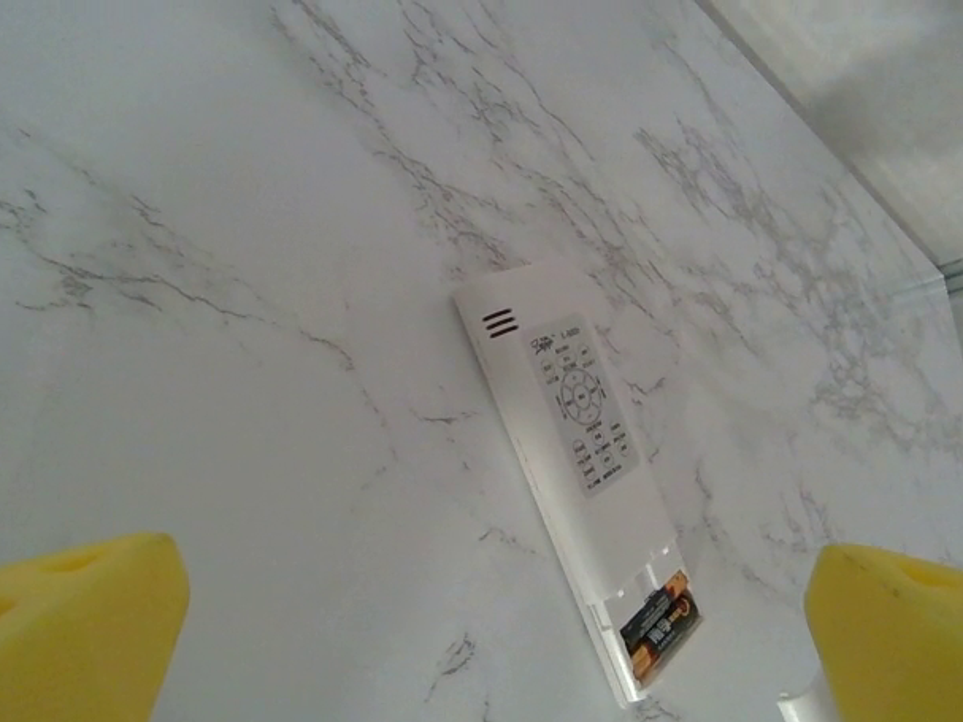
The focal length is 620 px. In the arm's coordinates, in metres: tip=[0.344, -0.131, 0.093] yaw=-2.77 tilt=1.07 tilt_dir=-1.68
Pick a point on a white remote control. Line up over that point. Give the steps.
White remote control: pixel (568, 448)
Going straight down, the gripper lands at: (280, 587)
Error right in the picture ≈ 0.085 m
Error up in the picture ≈ 0.047 m
Picture right, in the arm's axes = (cos(yaw), sin(yaw)) = (cos(-2.77), sin(-2.77)) = (-0.932, -0.363)
Picture up, in the arm's axes = (-sin(yaw), cos(yaw)) = (0.363, -0.932)
Move = error right × picture right + error up × picture up = 0.085 × (-0.932, -0.363) + 0.047 × (0.363, -0.932) = (-0.062, -0.075) m
New position = tip + move = (0.344, -0.131) + (-0.062, -0.075) = (0.282, -0.206) m
Length of the move = √((-0.062)² + (-0.075)²) = 0.097 m
Lined up before the move (within 0.02 m)? 0.097 ≥ 0.02, so no
